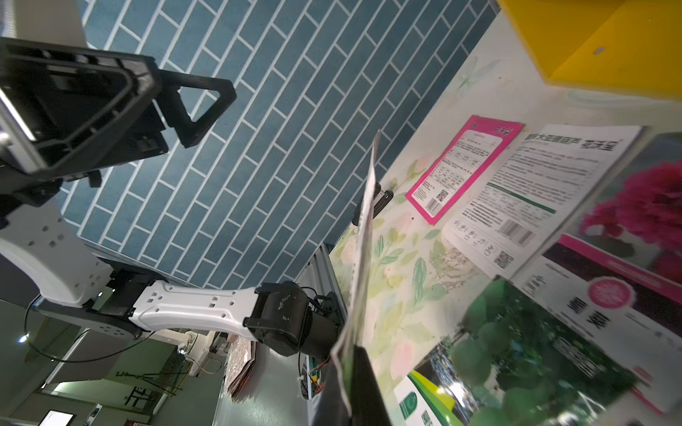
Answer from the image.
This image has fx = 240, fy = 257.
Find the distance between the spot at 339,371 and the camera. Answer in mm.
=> 79 mm
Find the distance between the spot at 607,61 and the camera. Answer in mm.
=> 268 mm
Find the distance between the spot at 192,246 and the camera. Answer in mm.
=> 621 mm
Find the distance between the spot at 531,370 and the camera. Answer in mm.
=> 197 mm
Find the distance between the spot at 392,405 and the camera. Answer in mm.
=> 278 mm
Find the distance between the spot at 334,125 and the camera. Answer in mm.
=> 601 mm
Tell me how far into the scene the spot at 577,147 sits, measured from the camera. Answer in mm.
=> 253 mm
